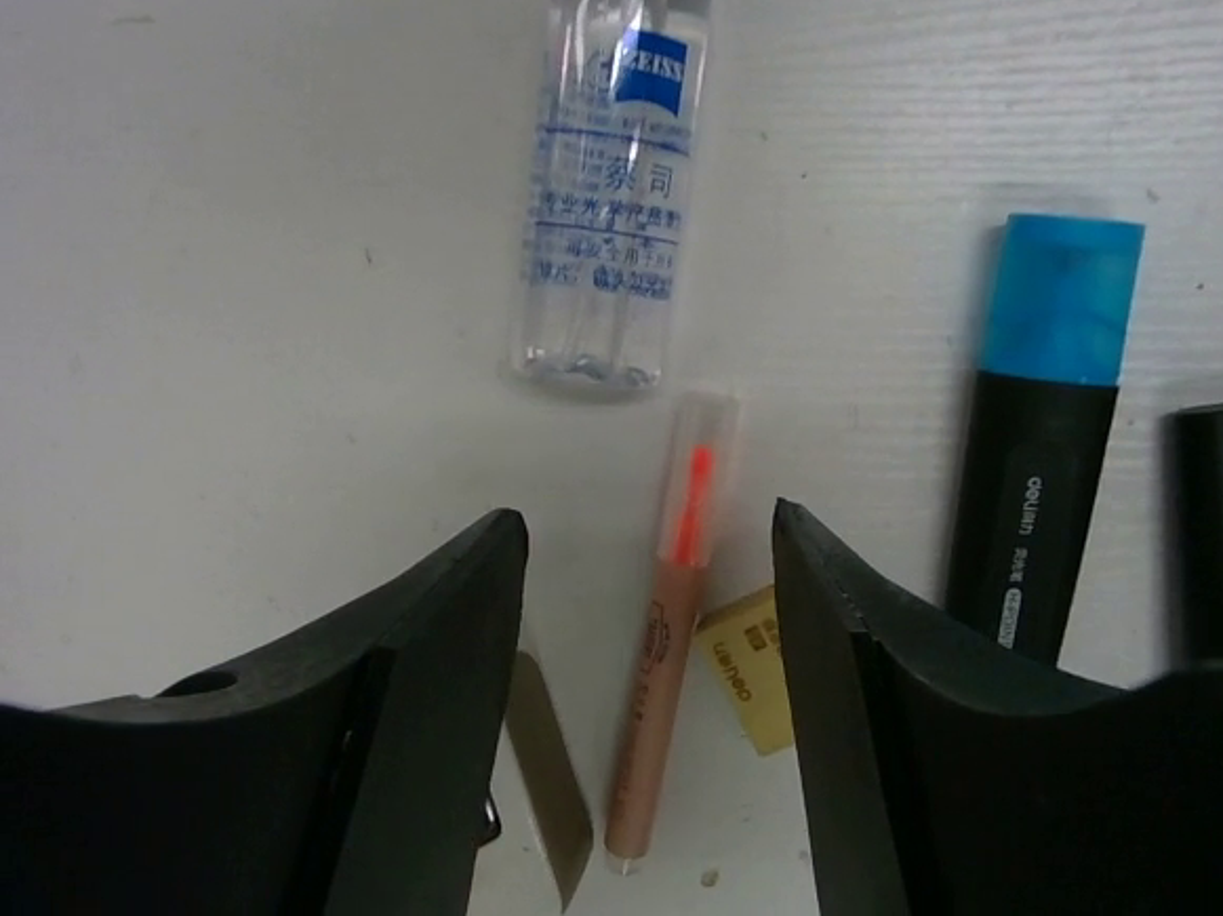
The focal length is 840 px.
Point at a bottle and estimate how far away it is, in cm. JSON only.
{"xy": [605, 226], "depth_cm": 15.8}
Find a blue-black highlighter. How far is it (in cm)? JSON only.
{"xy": [1049, 367], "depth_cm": 16.2}
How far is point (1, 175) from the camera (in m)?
0.208
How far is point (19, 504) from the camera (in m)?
0.221
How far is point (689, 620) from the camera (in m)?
0.193
